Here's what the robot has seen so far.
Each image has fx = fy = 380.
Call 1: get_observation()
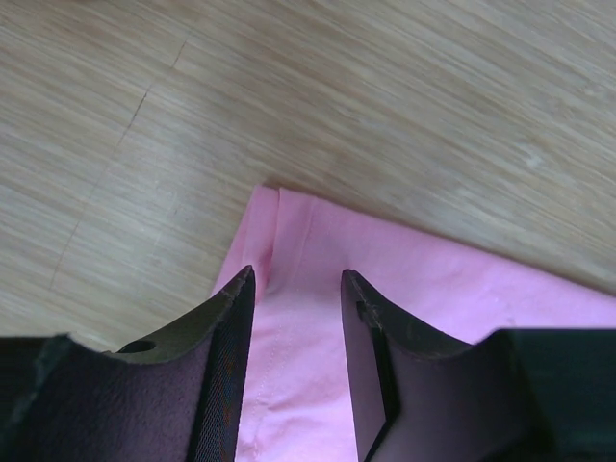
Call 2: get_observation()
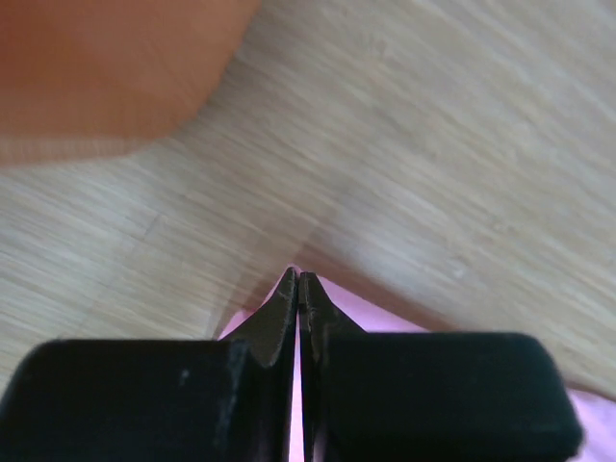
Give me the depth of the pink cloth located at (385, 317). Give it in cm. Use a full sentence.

Looking through the camera, the pink cloth located at (385, 317) is about 20.8 cm away.

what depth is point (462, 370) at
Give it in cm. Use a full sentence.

In this image, the depth of point (462, 370) is roughly 3.3 cm.

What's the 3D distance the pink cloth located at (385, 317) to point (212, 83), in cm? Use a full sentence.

Point (212, 83) lies at a distance from the pink cloth located at (385, 317) of about 14.8 cm.

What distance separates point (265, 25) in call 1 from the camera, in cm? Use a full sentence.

Along the camera's viewing axis, point (265, 25) in call 1 is 14.4 cm out.

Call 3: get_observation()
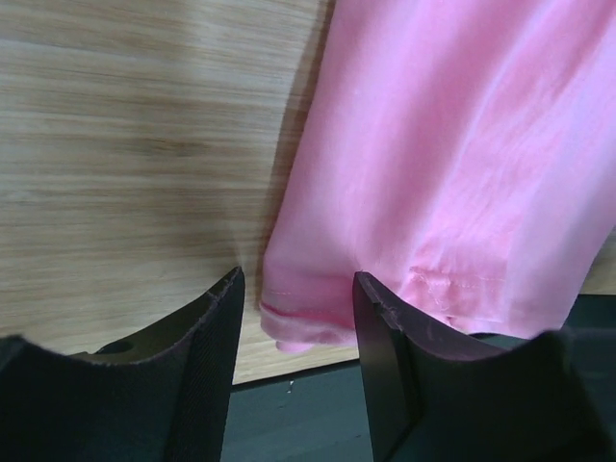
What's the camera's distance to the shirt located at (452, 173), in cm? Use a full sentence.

The range from the camera to the shirt located at (452, 173) is 15.8 cm.

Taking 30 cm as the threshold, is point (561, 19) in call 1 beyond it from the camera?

no

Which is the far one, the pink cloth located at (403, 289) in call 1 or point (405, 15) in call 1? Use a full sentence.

Comparing the pink cloth located at (403, 289) in call 1 with point (405, 15) in call 1, the object at greater depth is the pink cloth located at (403, 289) in call 1.

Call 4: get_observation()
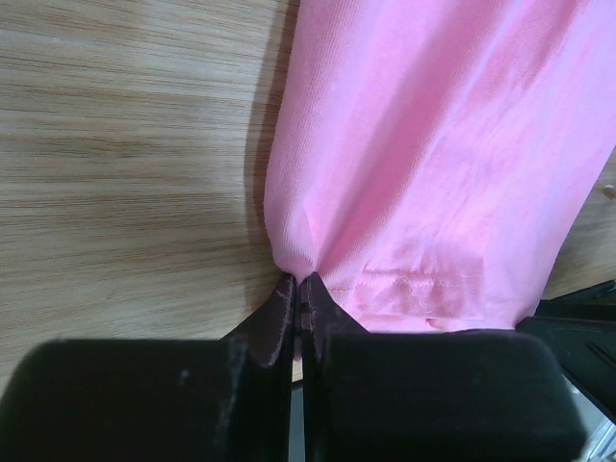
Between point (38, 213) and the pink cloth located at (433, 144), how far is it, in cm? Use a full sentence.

The distance of the pink cloth located at (433, 144) from point (38, 213) is about 13.6 cm.

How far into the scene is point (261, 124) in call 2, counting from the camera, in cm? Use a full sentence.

The camera sees point (261, 124) in call 2 at a depth of 17.9 cm.

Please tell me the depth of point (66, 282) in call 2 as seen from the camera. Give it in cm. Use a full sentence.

The scene depth at point (66, 282) in call 2 is 18.3 cm.

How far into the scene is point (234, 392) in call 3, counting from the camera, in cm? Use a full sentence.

Point (234, 392) in call 3 has a depth from the camera of 18.0 cm.

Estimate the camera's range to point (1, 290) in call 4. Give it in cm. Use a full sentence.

The depth of point (1, 290) in call 4 is 10.1 cm.

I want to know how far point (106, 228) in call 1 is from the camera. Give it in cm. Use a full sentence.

Along the camera's viewing axis, point (106, 228) in call 1 is 16.6 cm out.

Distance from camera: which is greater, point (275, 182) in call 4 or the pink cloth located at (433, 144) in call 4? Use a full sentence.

Between the pink cloth located at (433, 144) in call 4 and point (275, 182) in call 4, the one that lies farther from the camera is the pink cloth located at (433, 144) in call 4.

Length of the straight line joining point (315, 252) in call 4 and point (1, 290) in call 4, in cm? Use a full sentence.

The 3D distance between point (315, 252) in call 4 and point (1, 290) in call 4 comes to 9.8 cm.

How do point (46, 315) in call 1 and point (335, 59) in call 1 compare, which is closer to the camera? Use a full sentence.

In the comparison between point (46, 315) in call 1 and point (335, 59) in call 1, the closer to the camera is point (335, 59) in call 1.

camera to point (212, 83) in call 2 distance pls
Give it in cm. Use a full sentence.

From the lens, point (212, 83) in call 2 is about 17.1 cm away.

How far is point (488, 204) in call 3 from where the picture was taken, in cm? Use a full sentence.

From the lens, point (488, 204) in call 3 is about 17.9 cm away.

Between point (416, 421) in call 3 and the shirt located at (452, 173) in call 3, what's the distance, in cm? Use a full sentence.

The real-world distance between point (416, 421) in call 3 and the shirt located at (452, 173) in call 3 is approximately 11.4 cm.

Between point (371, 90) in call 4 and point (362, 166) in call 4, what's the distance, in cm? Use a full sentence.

The distance of point (371, 90) in call 4 from point (362, 166) in call 4 is about 2.7 cm.

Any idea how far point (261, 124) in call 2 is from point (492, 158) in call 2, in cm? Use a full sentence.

The real-world distance between point (261, 124) in call 2 and point (492, 158) in call 2 is approximately 12.0 cm.

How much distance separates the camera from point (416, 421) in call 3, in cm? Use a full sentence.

The depth of point (416, 421) in call 3 is 7.0 cm.

